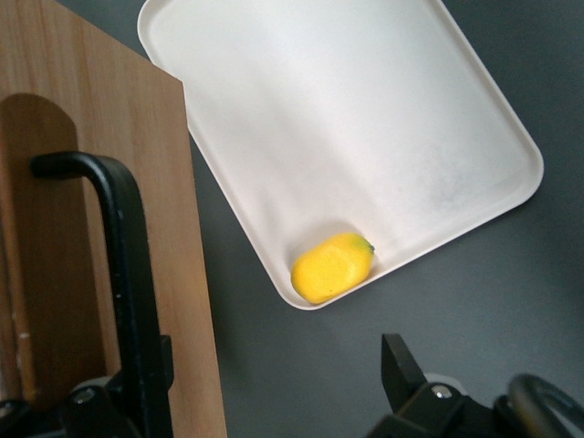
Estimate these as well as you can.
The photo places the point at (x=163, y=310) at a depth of 177 mm.
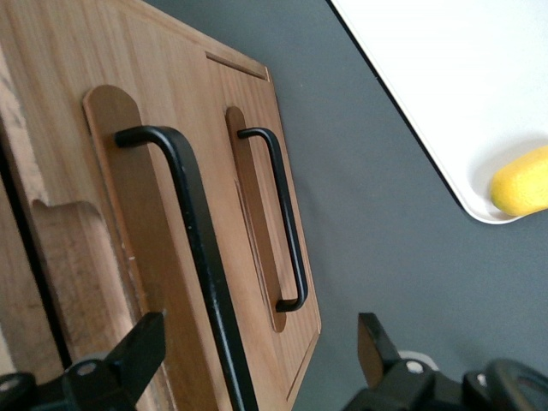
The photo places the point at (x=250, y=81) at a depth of 332 mm.
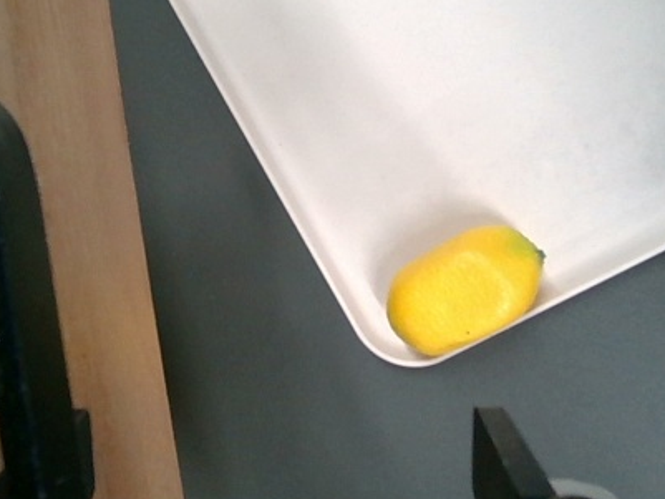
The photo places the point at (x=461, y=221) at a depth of 348 mm.
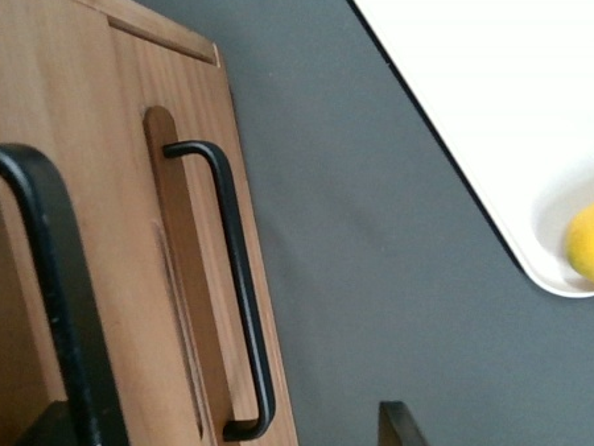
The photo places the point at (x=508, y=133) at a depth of 345 mm.
